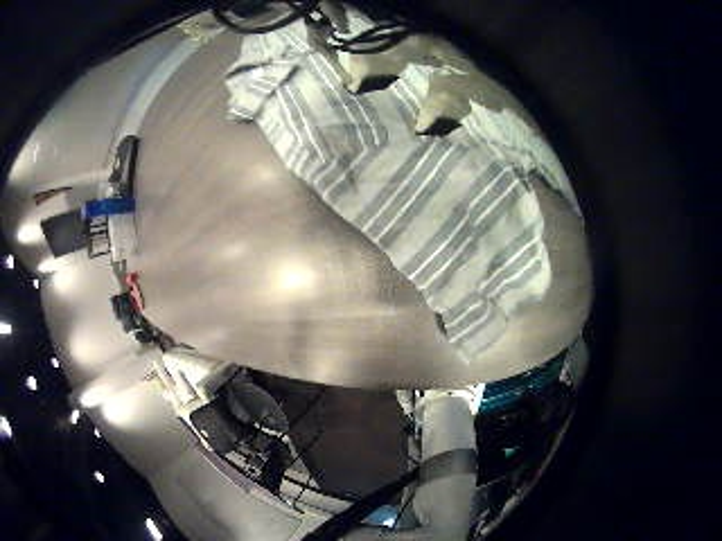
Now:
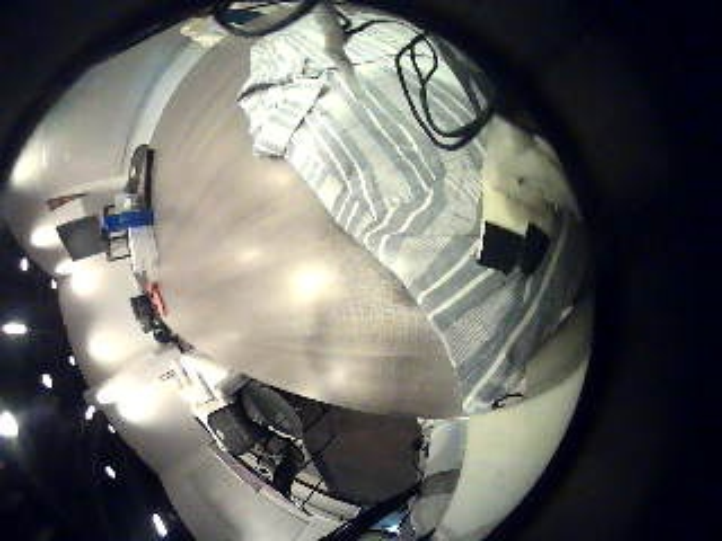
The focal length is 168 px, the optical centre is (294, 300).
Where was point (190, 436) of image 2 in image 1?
[175, 437]
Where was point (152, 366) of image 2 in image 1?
[134, 366]
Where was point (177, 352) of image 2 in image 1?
[158, 352]
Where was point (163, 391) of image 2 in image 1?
[146, 391]
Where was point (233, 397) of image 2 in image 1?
[216, 395]
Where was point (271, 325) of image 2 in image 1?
[247, 300]
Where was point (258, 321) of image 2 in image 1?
[233, 297]
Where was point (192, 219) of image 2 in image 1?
[172, 201]
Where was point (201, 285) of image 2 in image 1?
[178, 267]
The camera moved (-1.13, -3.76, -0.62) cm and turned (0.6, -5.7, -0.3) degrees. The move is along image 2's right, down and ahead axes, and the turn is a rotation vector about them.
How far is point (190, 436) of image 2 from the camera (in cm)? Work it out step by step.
Match in image 1: (175, 437)
Lens distortion: too large to triangulate
Depth ≈ 299.6 cm
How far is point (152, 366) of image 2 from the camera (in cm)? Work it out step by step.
Match in image 1: (134, 366)
Lens distortion: too large to triangulate
Depth ≈ 318.0 cm
